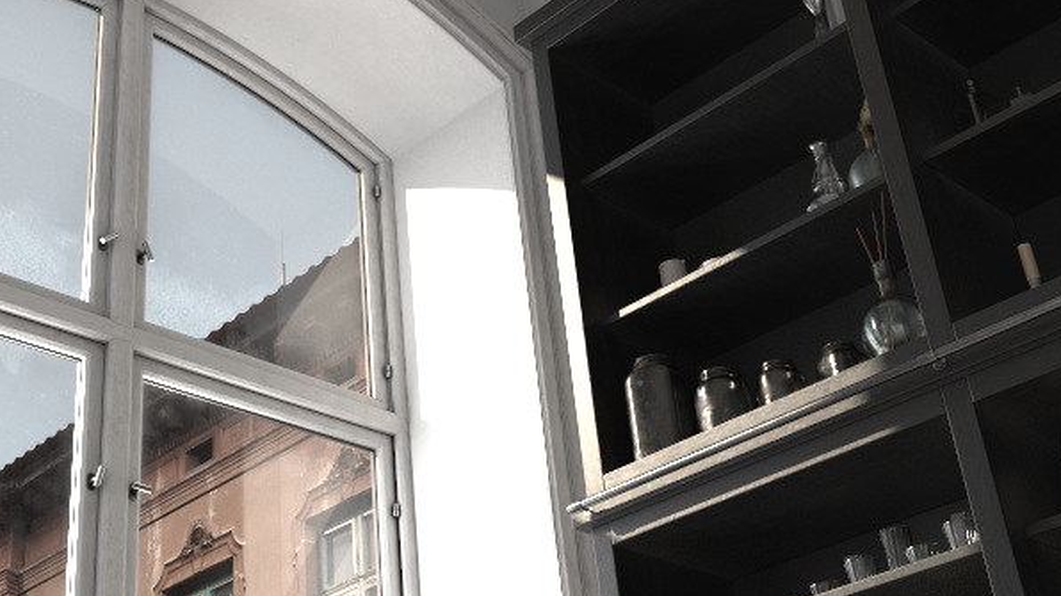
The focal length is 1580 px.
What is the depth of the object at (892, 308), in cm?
293.2
